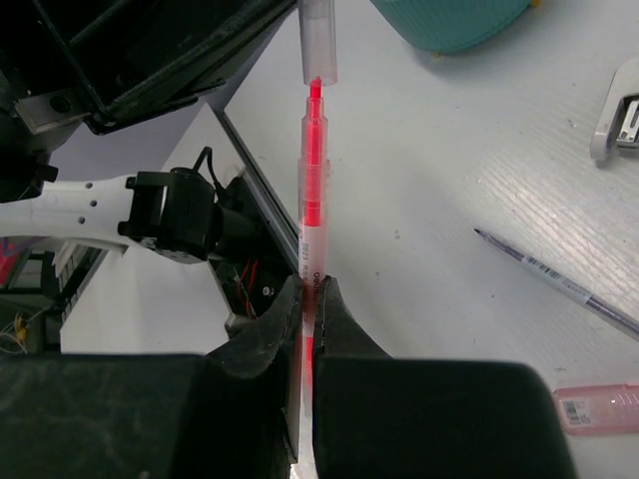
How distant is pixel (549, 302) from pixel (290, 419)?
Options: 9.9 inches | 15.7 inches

9.9 inches

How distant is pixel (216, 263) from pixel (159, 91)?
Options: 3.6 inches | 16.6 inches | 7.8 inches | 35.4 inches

16.6 inches

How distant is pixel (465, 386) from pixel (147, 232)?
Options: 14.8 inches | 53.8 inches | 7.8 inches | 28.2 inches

14.8 inches

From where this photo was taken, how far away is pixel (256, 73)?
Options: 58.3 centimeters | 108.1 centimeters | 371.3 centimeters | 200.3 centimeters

58.3 centimeters

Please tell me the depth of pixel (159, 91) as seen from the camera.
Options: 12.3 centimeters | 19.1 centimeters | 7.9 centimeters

12.3 centimeters

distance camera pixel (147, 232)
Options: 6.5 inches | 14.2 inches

14.2 inches

